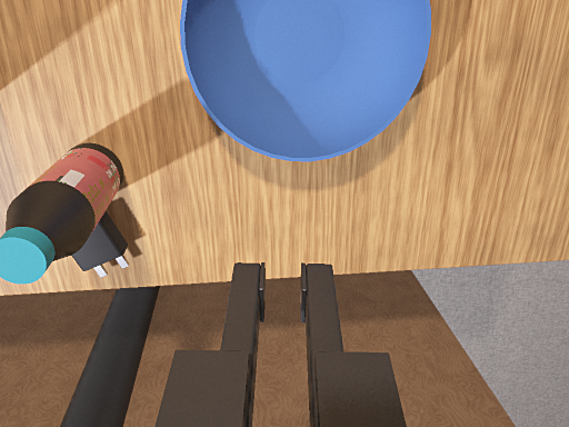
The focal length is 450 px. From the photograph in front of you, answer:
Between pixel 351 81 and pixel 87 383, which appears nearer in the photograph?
pixel 351 81

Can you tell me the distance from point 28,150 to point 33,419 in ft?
1.516

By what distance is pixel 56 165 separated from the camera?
1.058ft

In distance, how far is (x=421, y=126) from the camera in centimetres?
39.4

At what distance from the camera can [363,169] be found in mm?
405

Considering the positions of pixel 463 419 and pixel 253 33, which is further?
pixel 463 419

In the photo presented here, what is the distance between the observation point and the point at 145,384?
2.286 ft

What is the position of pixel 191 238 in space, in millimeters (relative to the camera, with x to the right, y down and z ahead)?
(-86, 23, 417)

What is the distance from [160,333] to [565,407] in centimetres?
168.4

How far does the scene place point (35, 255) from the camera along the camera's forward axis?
0.811 feet

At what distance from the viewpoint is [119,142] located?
37.3cm

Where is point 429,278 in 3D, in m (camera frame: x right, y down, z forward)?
(0.454, 0.204, 1.404)

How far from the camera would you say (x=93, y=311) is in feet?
2.828

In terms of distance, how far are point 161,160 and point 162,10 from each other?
118 millimetres

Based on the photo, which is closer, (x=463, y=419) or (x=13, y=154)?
(x=13, y=154)

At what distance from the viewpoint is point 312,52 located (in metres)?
0.355

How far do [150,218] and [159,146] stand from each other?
0.069 metres
